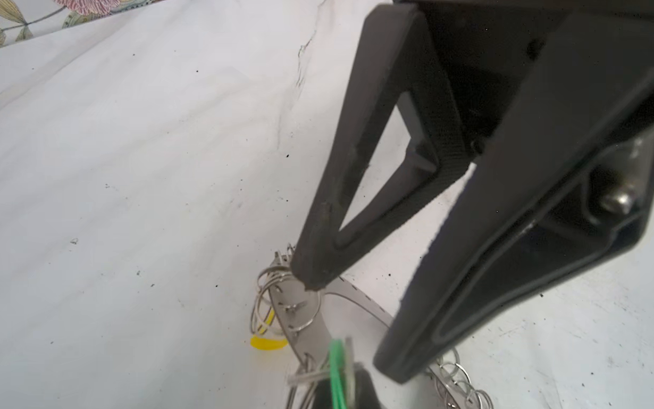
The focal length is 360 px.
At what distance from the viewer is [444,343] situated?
0.292 feet

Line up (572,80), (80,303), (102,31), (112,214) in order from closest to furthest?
(572,80)
(80,303)
(112,214)
(102,31)

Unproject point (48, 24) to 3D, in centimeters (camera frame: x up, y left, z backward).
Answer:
(21.1, 34.6, -45.7)

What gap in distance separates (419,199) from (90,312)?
0.209m

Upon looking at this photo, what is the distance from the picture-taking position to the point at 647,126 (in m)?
0.063

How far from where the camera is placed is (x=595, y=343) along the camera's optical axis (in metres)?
0.237

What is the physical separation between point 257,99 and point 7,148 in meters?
0.211

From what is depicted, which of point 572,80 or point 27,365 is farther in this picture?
point 27,365

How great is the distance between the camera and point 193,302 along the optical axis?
0.234 meters

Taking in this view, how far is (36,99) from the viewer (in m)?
0.346

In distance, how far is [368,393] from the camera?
0.084m

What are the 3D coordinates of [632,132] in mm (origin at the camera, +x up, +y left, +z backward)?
(13, -57, -64)

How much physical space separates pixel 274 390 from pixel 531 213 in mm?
179

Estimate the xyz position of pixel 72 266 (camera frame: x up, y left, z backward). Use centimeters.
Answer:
(-3.7, 16.4, -24.3)

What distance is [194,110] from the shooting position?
35.7 centimetres

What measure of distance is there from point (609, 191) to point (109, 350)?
0.798ft

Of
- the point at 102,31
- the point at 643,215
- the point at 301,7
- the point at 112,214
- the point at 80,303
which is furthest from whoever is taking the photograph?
the point at 301,7

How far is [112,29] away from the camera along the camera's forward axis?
0.444 metres

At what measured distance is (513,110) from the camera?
7.1 centimetres

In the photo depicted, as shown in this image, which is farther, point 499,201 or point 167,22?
point 167,22

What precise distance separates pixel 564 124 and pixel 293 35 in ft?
1.547

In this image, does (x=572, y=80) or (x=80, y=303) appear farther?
(x=80, y=303)

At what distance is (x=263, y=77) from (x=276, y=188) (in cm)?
16.3
